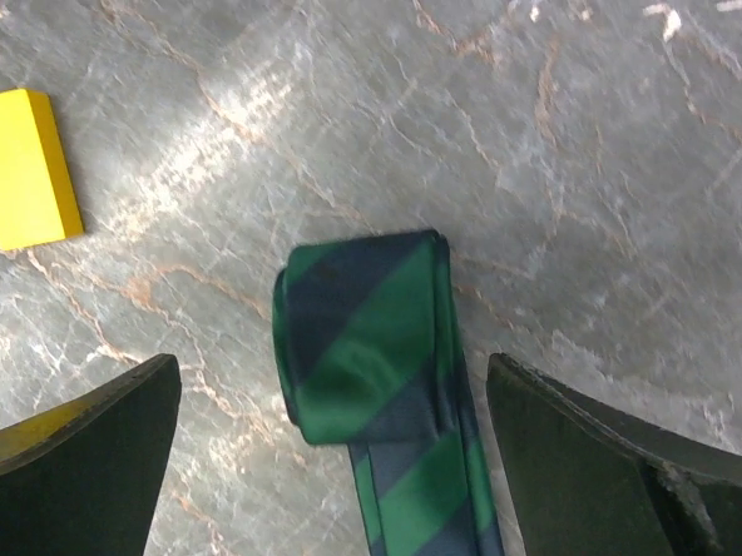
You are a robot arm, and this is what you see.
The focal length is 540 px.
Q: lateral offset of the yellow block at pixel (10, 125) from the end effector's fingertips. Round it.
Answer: 4 inches left, approximately.
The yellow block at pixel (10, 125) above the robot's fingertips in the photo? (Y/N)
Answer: Y.
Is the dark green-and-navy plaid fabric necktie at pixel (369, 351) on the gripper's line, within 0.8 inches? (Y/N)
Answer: Y
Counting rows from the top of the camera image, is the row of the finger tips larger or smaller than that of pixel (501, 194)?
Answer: The row number is larger for the finger tips.
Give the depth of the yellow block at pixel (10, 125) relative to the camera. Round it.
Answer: Around 7 inches.
